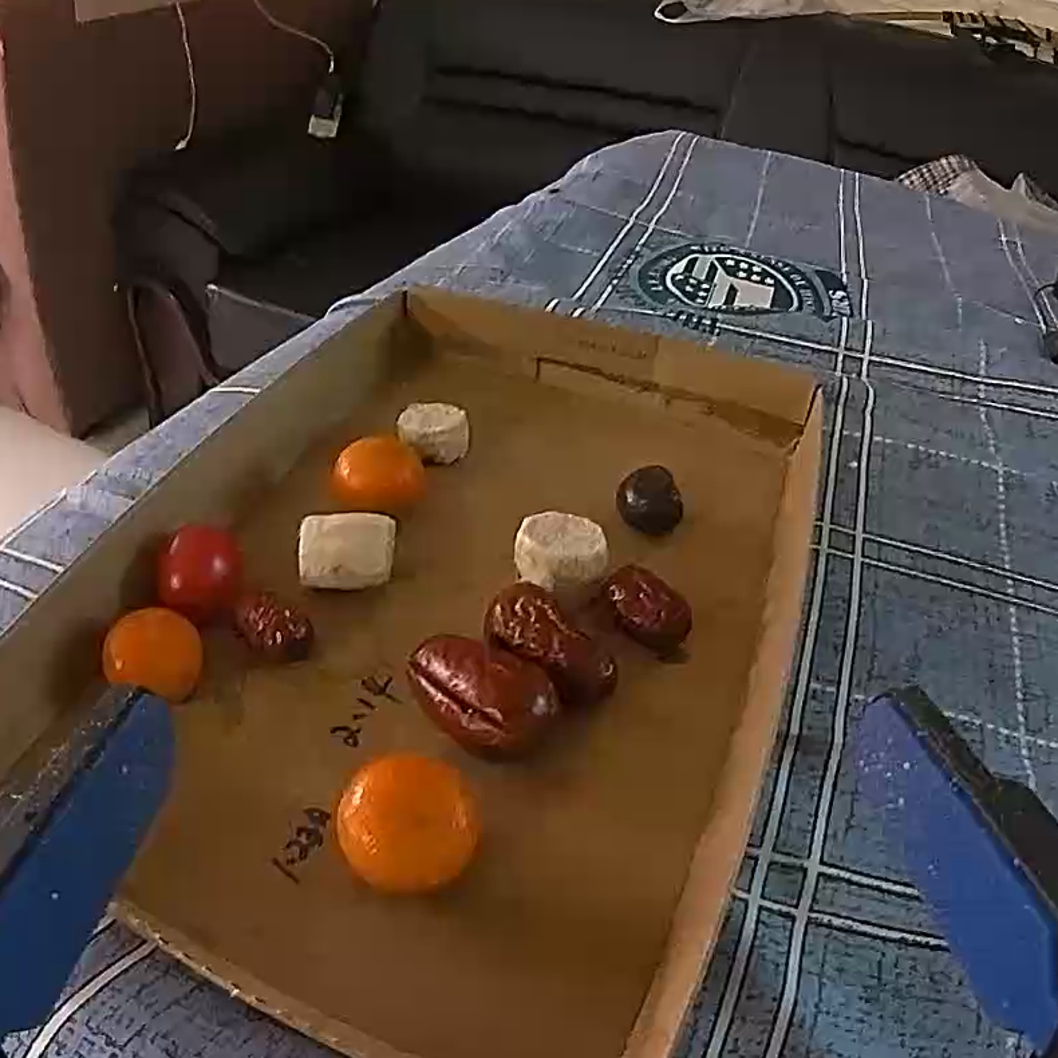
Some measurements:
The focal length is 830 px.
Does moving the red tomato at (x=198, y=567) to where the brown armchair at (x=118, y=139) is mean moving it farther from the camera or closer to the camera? Farther.
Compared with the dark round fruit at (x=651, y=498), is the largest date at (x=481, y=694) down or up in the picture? Down.
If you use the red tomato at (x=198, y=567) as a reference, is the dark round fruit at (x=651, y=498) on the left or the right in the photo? Right.
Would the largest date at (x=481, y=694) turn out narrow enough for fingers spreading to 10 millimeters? Nope.
